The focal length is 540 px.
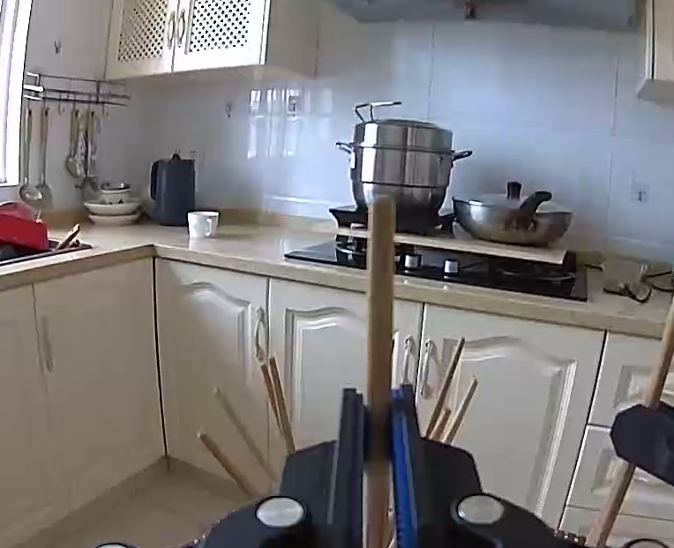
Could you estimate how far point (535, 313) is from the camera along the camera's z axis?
1091 millimetres

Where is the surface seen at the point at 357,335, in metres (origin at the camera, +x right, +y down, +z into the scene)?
(0.049, 0.147, 1.290)

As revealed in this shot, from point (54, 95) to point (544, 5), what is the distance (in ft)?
5.35

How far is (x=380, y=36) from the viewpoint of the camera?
5.649 feet

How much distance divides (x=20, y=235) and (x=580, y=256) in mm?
1616

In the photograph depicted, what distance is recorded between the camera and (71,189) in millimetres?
1843

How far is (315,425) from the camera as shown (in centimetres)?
139.8

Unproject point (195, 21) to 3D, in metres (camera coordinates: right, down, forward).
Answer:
(-0.491, -0.851, 1.667)

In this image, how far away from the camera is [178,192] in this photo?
6.070 feet

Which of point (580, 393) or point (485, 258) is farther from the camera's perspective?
point (485, 258)

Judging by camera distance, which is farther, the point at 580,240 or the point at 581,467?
the point at 580,240

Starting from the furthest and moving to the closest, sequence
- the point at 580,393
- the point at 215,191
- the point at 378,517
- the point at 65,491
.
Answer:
the point at 215,191, the point at 65,491, the point at 580,393, the point at 378,517

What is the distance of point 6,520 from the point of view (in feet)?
3.59

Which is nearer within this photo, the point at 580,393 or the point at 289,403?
the point at 580,393

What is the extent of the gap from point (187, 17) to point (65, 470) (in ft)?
4.86

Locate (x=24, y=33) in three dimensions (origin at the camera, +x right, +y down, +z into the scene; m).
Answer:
(-1.083, -0.813, 1.508)

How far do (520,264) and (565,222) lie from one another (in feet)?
0.54

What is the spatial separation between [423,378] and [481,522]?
1186mm

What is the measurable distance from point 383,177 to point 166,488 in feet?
3.82

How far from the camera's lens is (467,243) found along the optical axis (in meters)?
1.27

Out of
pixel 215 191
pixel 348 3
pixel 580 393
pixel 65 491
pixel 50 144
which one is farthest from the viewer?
pixel 215 191

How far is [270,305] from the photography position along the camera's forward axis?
138.7 centimetres

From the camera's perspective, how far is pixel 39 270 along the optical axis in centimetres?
117.0
